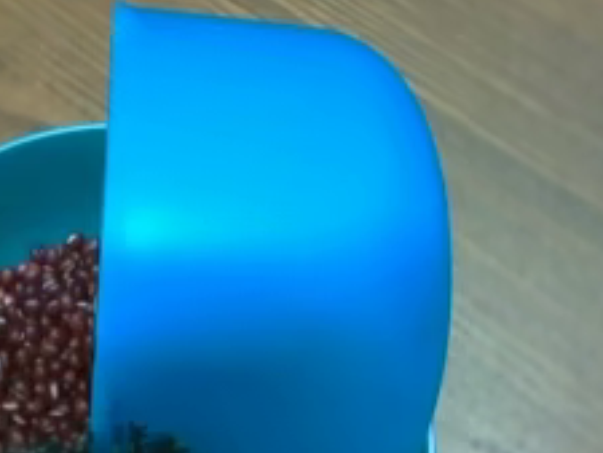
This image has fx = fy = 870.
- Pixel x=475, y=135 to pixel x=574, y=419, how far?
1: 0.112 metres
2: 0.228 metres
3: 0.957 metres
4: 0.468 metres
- 1
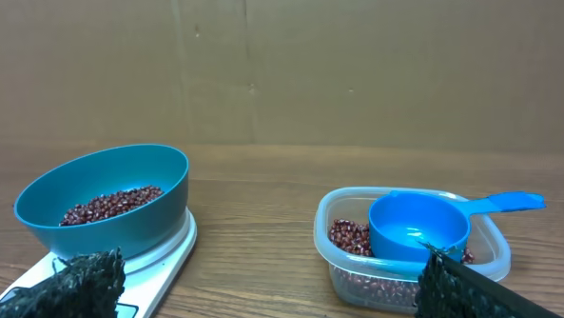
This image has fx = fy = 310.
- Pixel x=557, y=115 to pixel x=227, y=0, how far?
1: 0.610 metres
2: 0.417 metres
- 1
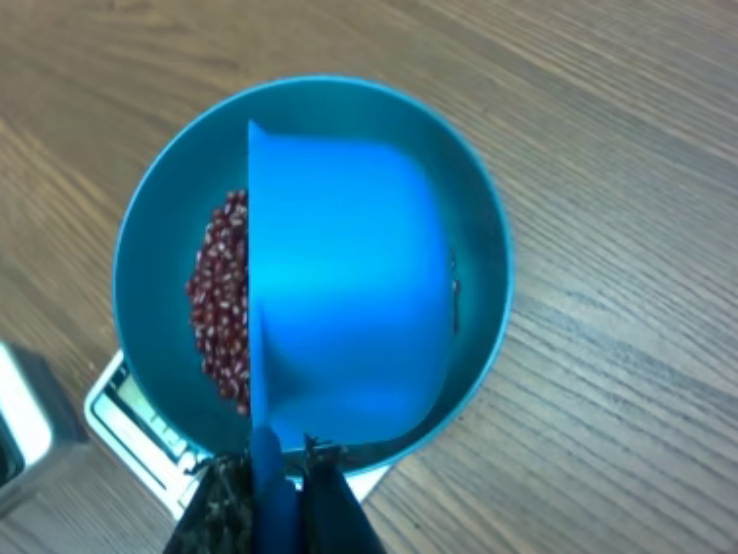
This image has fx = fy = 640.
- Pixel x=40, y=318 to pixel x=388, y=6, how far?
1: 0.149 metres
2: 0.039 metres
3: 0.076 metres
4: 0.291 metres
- 4
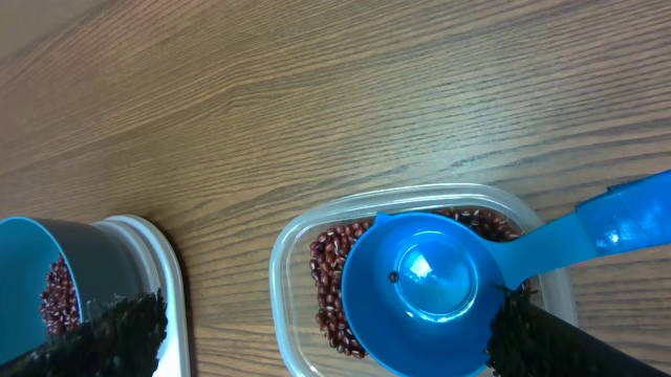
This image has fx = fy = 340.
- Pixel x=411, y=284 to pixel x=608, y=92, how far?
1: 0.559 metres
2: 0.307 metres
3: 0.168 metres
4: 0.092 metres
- 3
